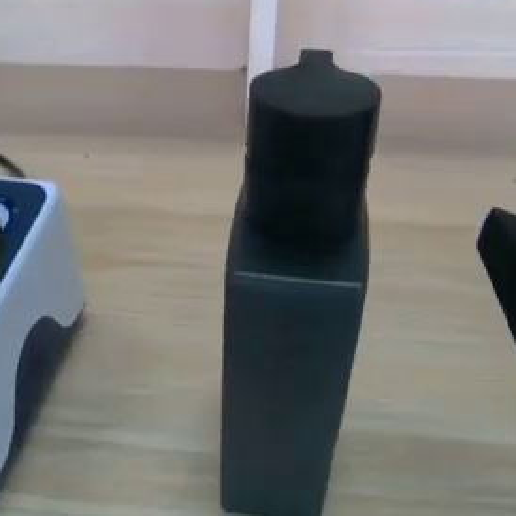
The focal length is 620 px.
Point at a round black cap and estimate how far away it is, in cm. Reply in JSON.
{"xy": [311, 147], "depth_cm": 13.1}
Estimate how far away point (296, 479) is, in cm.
18.9
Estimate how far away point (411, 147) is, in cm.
42.1
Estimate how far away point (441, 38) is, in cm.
49.2
